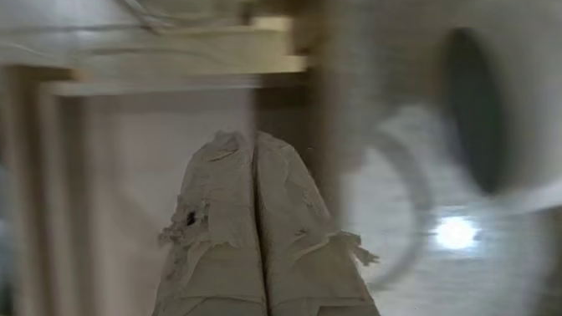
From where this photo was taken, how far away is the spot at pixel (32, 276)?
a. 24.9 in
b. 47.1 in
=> a. 24.9 in
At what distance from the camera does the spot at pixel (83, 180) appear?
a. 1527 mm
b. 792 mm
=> b. 792 mm
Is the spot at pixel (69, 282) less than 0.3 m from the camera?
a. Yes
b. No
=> b. No
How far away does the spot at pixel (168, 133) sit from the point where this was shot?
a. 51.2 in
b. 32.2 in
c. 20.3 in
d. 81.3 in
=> b. 32.2 in
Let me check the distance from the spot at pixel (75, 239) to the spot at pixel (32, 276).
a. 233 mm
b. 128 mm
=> b. 128 mm
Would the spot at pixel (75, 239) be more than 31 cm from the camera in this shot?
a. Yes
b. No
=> a. Yes
